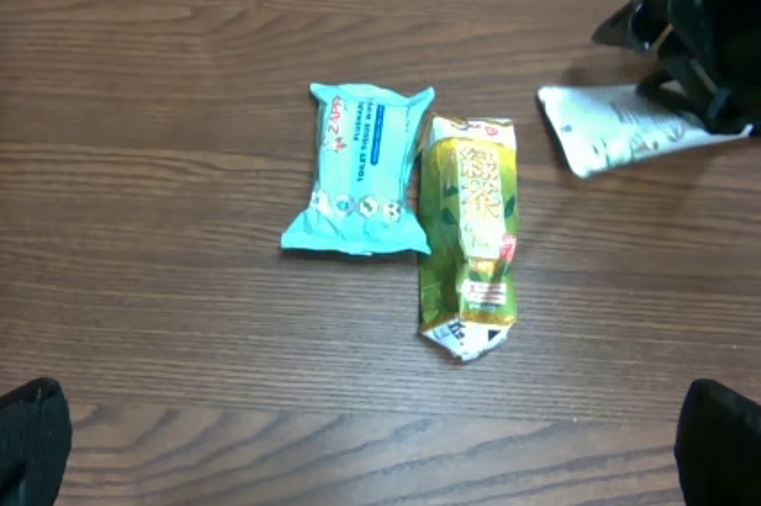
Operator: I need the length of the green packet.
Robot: 14.0 cm.
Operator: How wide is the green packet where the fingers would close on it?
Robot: 5.1 cm.
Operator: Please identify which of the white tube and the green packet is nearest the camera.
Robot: The green packet.
